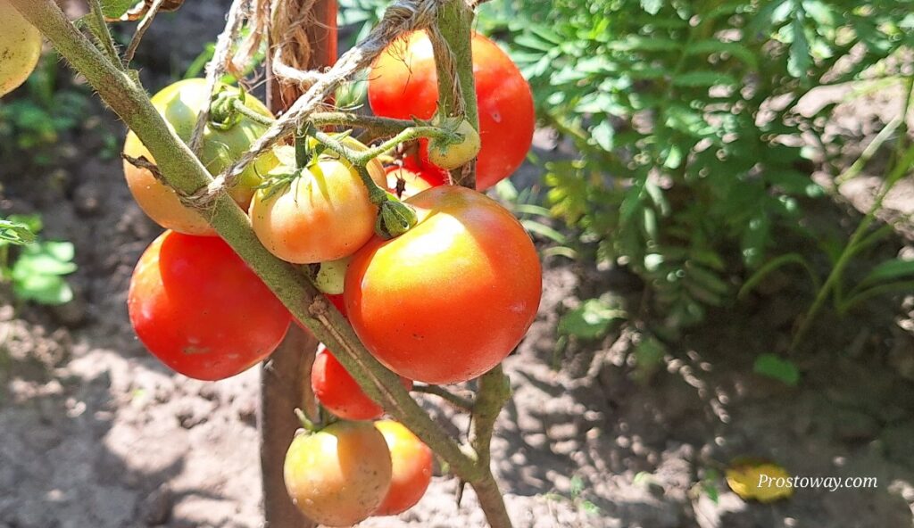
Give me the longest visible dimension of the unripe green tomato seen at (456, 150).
18 millimeters
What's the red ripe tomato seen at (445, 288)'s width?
65 millimeters
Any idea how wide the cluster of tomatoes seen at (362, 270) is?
159 millimeters
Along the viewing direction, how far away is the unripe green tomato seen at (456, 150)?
322 millimeters
